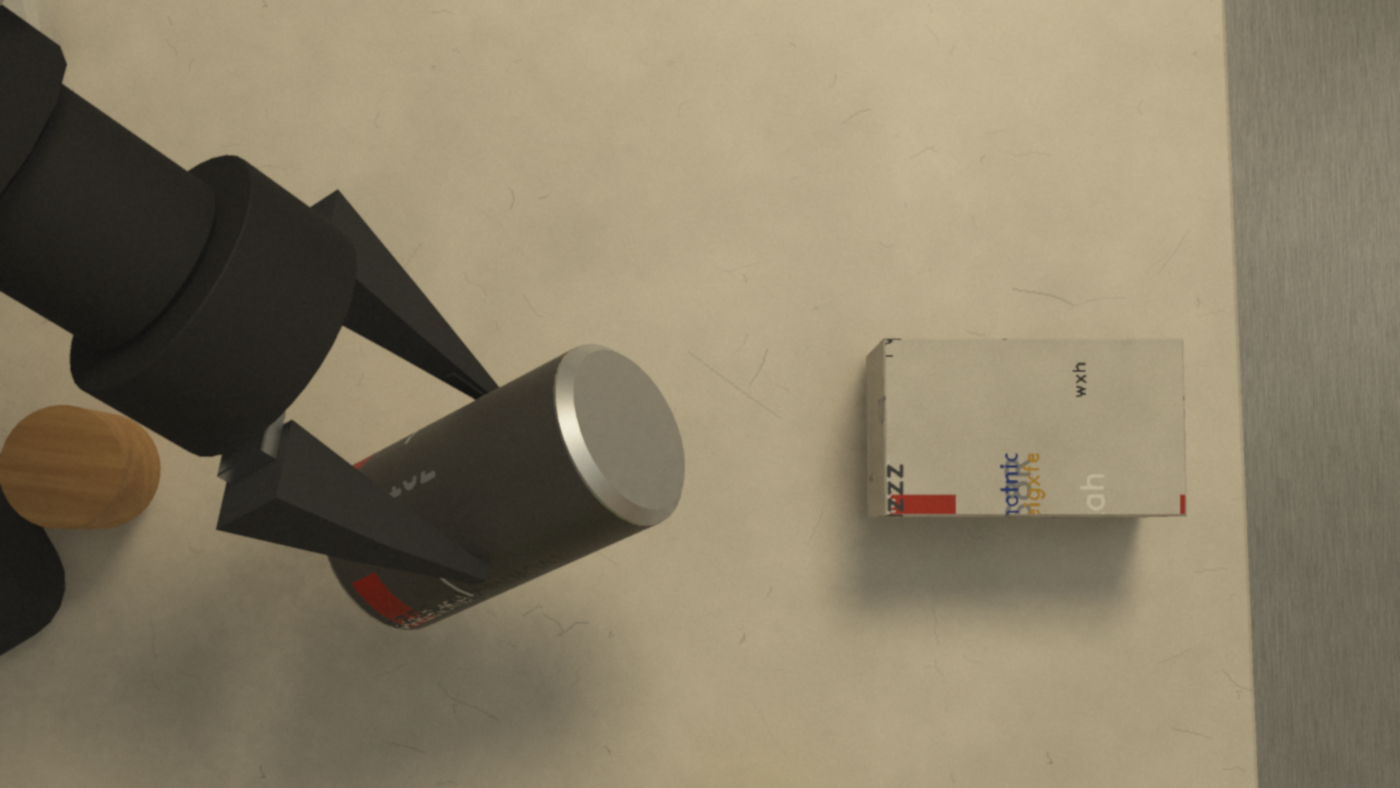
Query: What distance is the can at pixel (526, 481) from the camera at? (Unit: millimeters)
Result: 561 mm
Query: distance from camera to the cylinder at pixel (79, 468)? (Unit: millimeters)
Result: 700 mm
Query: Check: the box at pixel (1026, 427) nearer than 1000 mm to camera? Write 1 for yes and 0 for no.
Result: 1
